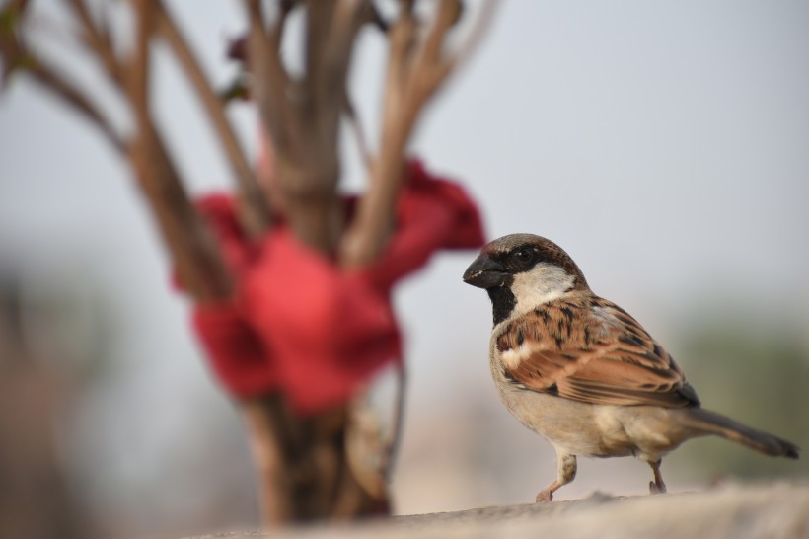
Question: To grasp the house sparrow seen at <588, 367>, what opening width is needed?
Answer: It measures about 54 millimeters.

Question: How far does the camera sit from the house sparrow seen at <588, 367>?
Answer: I'd say 547 millimeters.

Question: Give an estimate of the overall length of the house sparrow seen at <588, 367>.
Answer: Around 135 millimeters, longest side.

